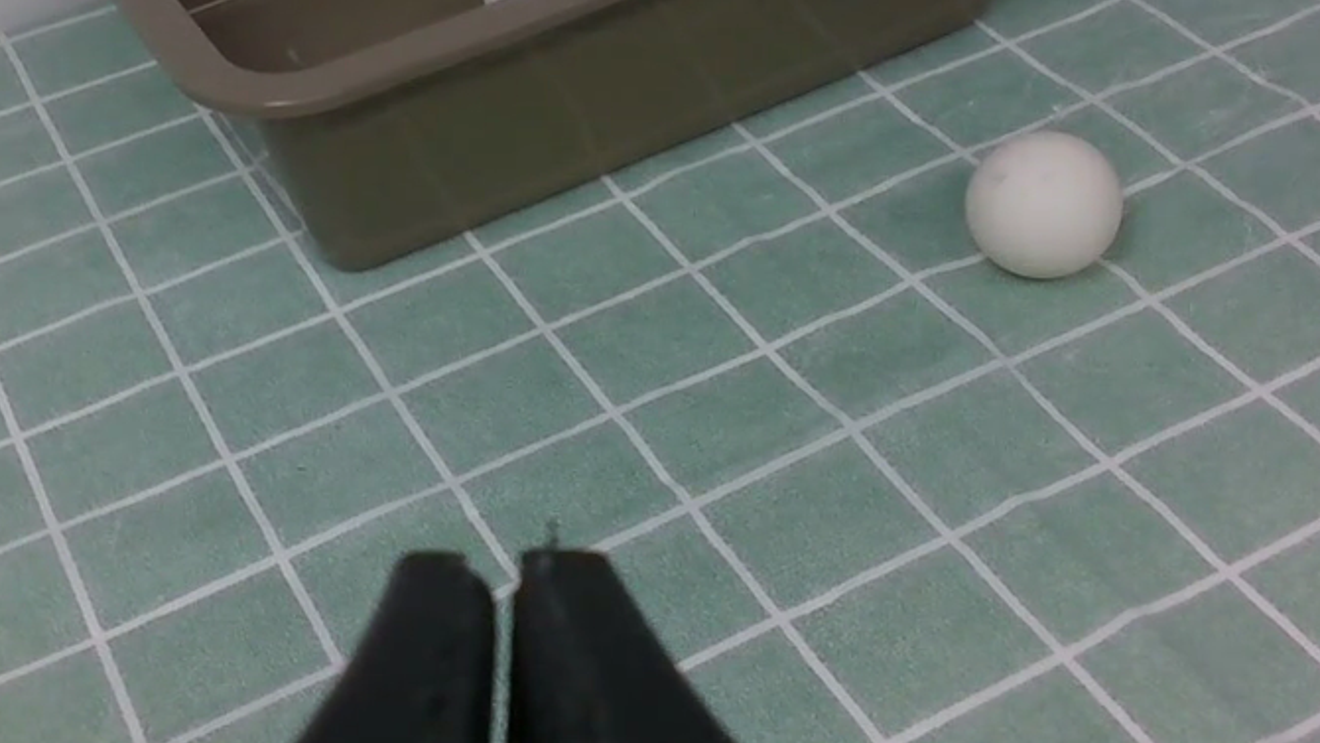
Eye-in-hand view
Is the small matte white ball at pixel (1045, 203) small enough across to fit a 3 cm opening? no
